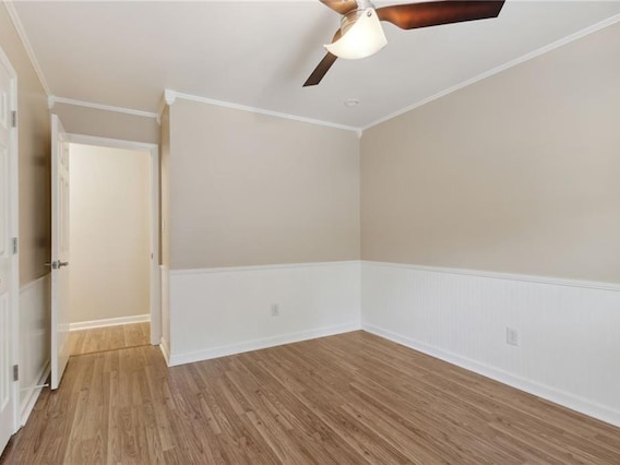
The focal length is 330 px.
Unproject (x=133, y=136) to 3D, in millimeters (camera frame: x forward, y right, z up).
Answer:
(3402, -1849, 1001)

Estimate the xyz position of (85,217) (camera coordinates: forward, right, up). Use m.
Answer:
(4.15, -2.88, 0.19)

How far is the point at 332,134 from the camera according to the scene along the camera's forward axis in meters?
3.99

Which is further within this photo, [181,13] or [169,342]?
[169,342]

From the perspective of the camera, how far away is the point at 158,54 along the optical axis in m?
2.36

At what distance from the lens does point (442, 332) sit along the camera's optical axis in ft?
10.3

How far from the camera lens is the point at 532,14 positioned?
6.70ft

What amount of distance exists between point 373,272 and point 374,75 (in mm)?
2167

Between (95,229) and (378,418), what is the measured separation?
4.01 metres

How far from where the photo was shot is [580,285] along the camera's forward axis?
89.7 inches

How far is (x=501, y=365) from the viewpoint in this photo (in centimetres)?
269

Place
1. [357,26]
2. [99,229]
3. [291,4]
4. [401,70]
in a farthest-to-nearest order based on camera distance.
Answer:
[99,229], [401,70], [291,4], [357,26]

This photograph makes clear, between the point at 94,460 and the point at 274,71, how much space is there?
2.82m

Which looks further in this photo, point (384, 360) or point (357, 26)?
point (384, 360)

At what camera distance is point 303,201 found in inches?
150

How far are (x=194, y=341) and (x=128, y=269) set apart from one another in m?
1.95

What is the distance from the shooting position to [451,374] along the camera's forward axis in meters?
2.81

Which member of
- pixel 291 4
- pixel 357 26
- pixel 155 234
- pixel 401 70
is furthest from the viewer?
pixel 155 234

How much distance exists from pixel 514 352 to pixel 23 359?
352 cm

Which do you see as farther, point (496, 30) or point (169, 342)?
point (169, 342)

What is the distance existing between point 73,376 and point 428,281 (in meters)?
3.30

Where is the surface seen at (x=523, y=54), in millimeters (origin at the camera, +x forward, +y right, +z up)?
(2489, 1581, 1325)

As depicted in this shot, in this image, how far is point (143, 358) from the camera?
10.3 feet
